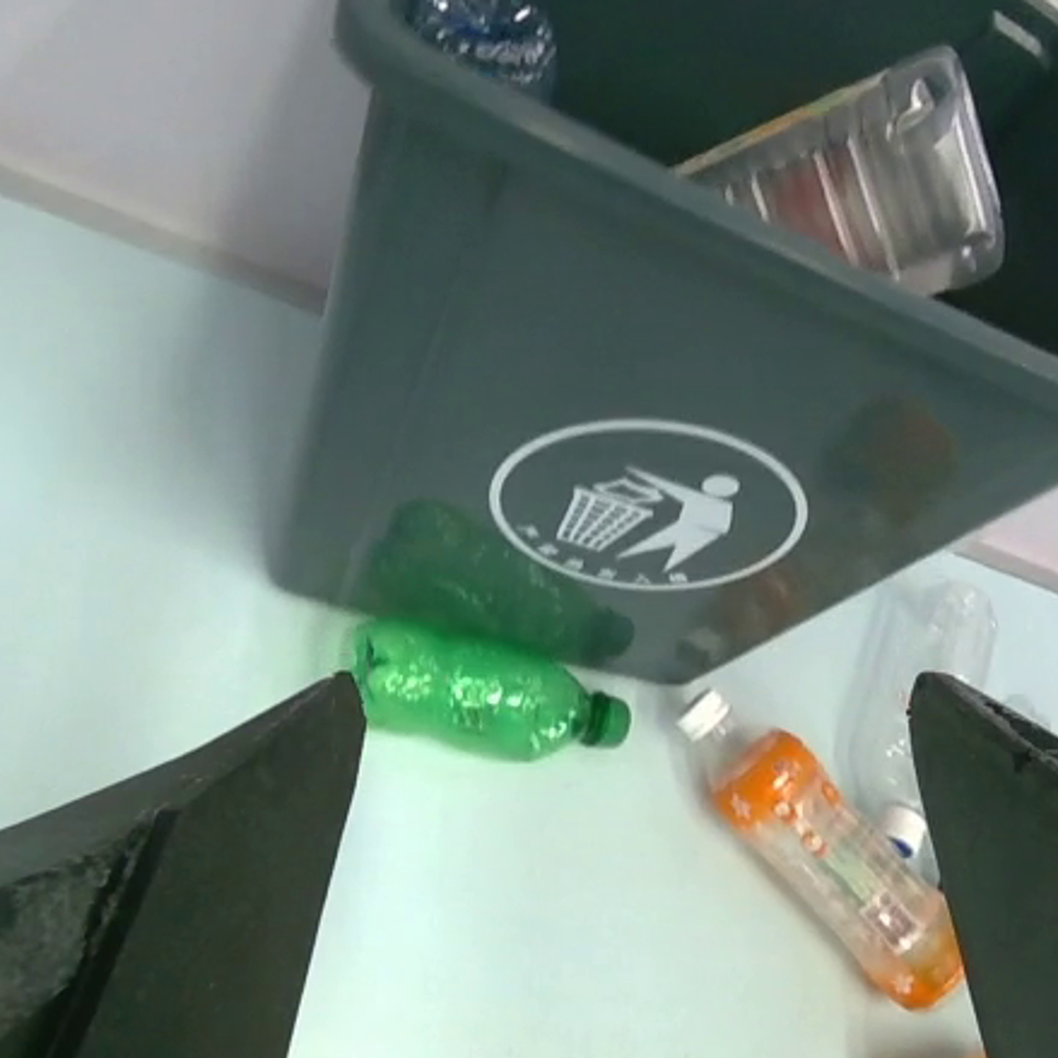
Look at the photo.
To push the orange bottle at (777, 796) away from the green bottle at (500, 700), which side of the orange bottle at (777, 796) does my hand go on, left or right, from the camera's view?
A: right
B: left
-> B
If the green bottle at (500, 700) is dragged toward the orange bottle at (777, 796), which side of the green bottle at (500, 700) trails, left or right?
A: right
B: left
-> B
